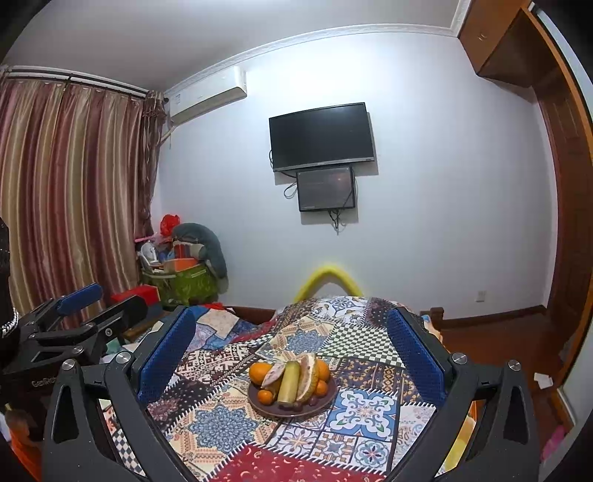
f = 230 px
Operator: Could you tell me how far apart pixel x=209, y=227 and pixel x=309, y=310 really are?
Robot: roughly 4.6 feet
Operator: Quick one: depth of pixel x=382, y=192?
Robot: roughly 4.8 feet
Operator: Next: depth of pixel x=209, y=227 minus depth of pixel x=303, y=221.
Robot: roughly 0.9 feet
Operator: What's the camera depth reading for pixel x=222, y=293?
Robot: roughly 6.6 feet
